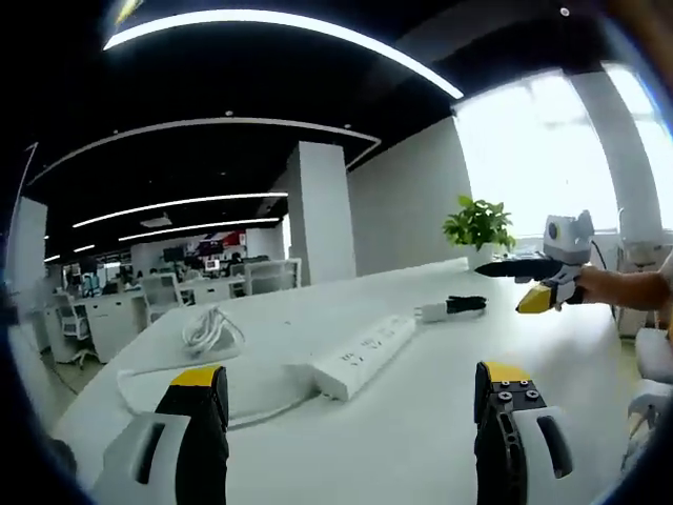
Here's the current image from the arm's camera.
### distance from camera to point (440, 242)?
256.5 centimetres.

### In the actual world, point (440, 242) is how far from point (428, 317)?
242.9 centimetres.

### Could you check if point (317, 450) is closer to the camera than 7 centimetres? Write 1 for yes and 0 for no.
0

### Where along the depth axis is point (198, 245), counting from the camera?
442.0 centimetres.

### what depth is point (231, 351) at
32.4 centimetres.

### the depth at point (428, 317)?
38.5 centimetres.

